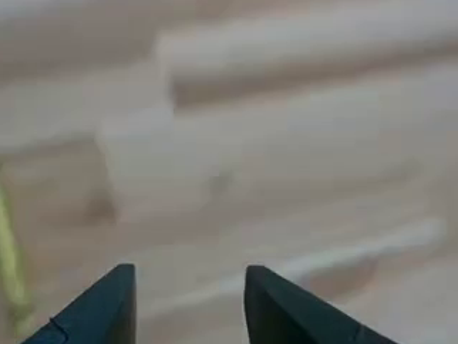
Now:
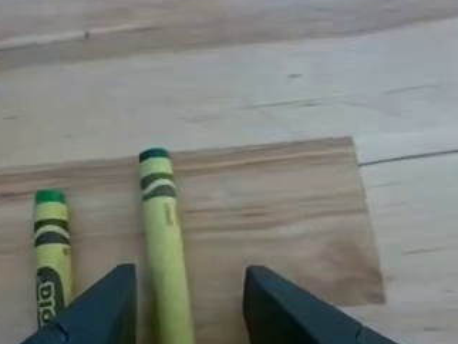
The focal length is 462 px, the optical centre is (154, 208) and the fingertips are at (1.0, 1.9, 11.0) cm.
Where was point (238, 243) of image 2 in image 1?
[36, 198]
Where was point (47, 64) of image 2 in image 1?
out of view
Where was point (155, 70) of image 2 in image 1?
out of view
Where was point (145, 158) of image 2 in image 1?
out of view
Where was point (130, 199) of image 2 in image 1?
out of view
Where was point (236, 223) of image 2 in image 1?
[34, 187]
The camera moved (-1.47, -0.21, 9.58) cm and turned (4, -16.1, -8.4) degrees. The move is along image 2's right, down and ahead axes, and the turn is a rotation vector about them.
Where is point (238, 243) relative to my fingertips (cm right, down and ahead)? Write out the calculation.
In image 1: (36, 198)
Lens distortion: small
With the camera's turn undone = (36, 198) rotated by (-4, 16.1, 8.4) degrees = (168, 223)
Shift in x = 168 - 238 = -70 px
Pixels from centre = 168 - 154 = 14 px
Depth = (focal length * move right - pixels from centre * move ahead) / shift = (462 * (-1.47) - 14 * 9.58) / (-70) = (-679.14 - 134.12) / (-70) = -813.26 / (-70) = 11.6 cm
Right of the camera = (x - centre x) * depth / focal length = (238 - 154) * 11.6 / 462 = 2.1 cm
Down from the camera = (y - centre y) * depth / focal length = (243 - 208) * 11.6 / 462 = 0.9 cm
From the fingertips = (right, down, depth) - fingertips = (2.1, 0.9, 11.6) - (1.0, 1.9, 11.0) = (1.1, -1.0, 0.6) cm
Between the fingers? maybe
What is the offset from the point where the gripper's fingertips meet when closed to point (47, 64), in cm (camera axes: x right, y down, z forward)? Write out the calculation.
In image 1: out of view, so can't triangulate
Estimated depth ~ 13.8 cm
Right of the camera = (x - centre x) * depth / focal length = (47 - 154) * 13.8 / 462 = -3.2 cm
Down from the camera = (y - centre y) * depth / focal length = (64 - 208) * 13.8 / 462 = -4.3 cm
From the fingertips = (right, down, depth) - fingertips = (-3.2, -4.3, 13.8) - (1.0, 1.9, 11.0) = (-4.2, -6.2, 2.8) cm
Between the fingers? no
